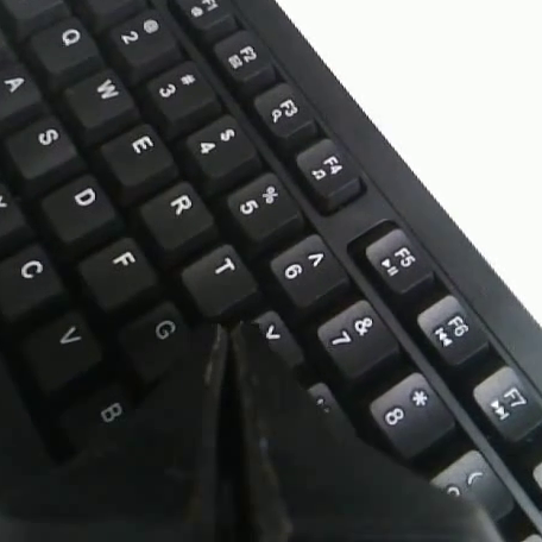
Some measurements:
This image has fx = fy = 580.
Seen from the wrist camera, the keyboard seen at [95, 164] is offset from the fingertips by 3.2 centimetres left.
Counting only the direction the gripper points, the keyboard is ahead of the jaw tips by 4.2 centimetres.
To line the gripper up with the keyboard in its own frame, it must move 3.9 centimetres up.
